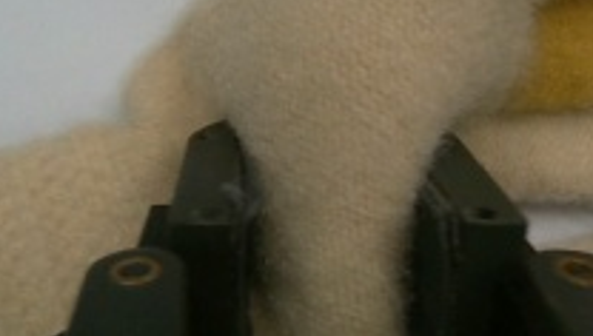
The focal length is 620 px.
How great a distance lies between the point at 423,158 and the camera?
8.7 centimetres

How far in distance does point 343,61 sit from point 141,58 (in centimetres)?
5.4

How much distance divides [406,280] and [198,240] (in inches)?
1.16

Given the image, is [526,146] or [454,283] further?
[526,146]

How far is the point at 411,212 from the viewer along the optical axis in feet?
0.28

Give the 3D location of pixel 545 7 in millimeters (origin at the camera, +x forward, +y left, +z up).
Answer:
(102, -41, 26)

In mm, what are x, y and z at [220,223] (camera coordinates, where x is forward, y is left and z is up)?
(74, 9, -7)

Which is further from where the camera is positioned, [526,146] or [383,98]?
[526,146]

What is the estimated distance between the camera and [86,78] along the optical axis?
12.8 centimetres

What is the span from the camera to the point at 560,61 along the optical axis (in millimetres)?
104

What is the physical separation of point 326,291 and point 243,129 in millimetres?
27

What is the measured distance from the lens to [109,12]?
0.13 metres

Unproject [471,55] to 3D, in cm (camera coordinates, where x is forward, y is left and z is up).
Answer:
(8.9, -2.5, 1.6)

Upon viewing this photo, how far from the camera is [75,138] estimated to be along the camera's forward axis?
4.10 inches

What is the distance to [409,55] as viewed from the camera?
8.4cm

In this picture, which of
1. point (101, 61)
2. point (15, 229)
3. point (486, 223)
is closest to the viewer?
point (486, 223)

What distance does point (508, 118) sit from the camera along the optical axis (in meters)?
0.11

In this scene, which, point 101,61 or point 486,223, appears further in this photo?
point 101,61

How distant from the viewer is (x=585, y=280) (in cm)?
7.0

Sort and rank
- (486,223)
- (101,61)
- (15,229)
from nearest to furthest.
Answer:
(486,223) < (15,229) < (101,61)
